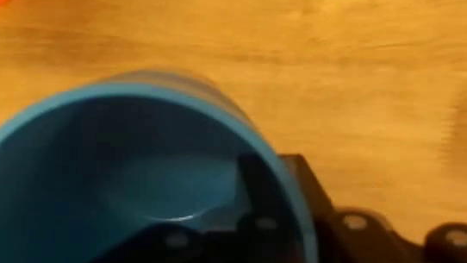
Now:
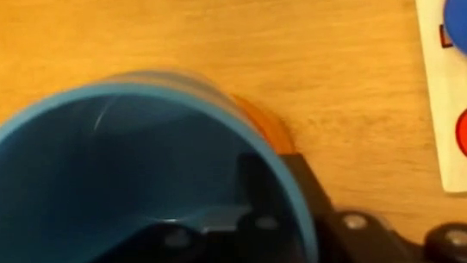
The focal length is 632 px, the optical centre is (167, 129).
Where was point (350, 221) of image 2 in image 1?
on the gripper
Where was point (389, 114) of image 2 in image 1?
out of view
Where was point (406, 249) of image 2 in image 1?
on the gripper
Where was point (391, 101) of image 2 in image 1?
out of view
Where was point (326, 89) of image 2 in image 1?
out of view
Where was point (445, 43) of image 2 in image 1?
out of view
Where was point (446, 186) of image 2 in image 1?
out of view
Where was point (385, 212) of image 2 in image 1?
out of view
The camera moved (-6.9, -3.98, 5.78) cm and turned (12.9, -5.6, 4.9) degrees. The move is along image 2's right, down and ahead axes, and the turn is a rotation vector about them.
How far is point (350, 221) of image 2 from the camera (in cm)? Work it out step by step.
In image 1: it moves with the camera, so can't triangulate
Depth ≈ 13.0 cm
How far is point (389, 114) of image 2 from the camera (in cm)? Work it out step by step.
In image 1: out of view, so can't triangulate
Depth ≈ 26.0 cm
